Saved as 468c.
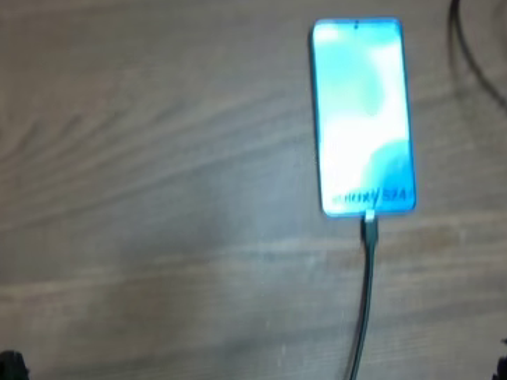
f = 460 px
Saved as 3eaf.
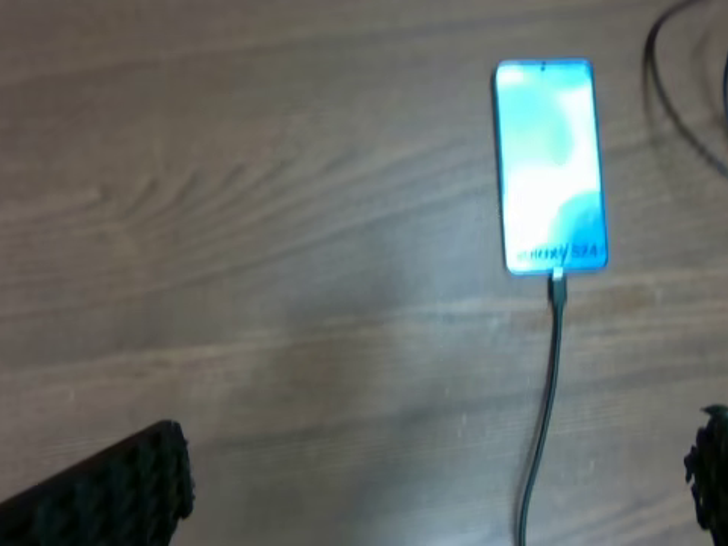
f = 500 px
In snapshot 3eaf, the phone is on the right.
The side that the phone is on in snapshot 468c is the right.
